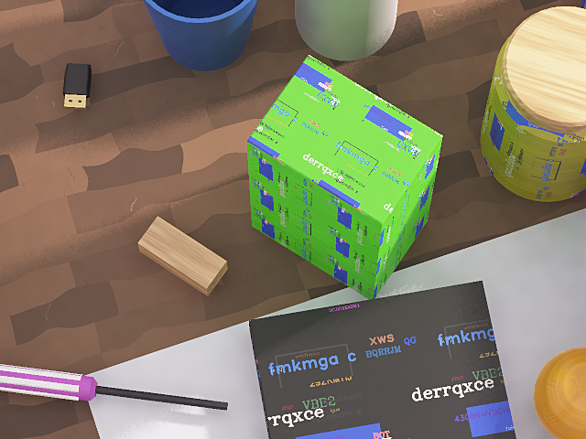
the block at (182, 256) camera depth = 1.37 metres
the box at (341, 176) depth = 1.24 metres
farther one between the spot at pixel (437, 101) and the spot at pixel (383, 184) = the spot at pixel (437, 101)
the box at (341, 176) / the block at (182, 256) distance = 0.17 metres
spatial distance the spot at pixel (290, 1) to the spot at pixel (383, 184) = 0.25 metres
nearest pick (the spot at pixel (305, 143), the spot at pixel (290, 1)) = the spot at pixel (305, 143)
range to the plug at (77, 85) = 1.42 metres
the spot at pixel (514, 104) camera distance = 1.29 metres
